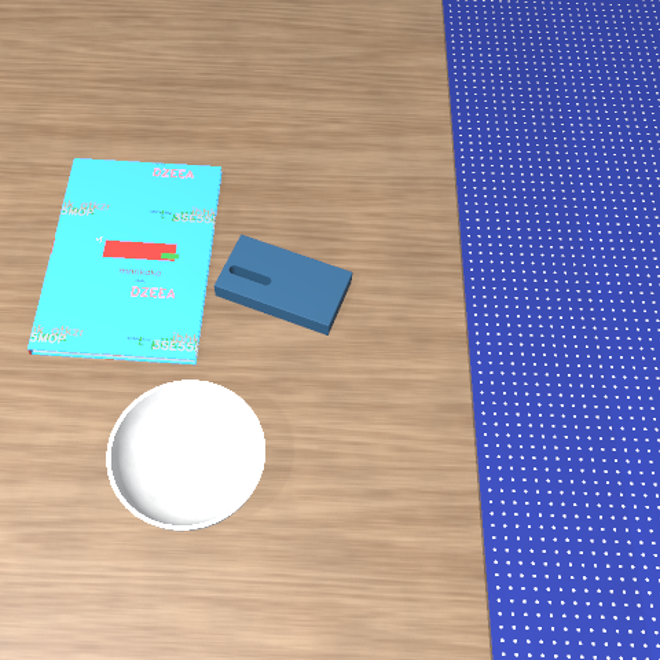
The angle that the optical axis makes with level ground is 61°.
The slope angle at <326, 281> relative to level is 0°.
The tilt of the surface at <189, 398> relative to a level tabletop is 67°.
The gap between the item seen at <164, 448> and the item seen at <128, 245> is 4.3 centimeters.
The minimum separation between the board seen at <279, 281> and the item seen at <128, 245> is 0.8 centimeters.
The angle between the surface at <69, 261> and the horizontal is 0°.
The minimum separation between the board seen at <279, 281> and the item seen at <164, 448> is 9.6 centimeters.
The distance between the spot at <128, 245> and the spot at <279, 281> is 13.6 centimeters.
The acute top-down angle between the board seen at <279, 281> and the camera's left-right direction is 21°.
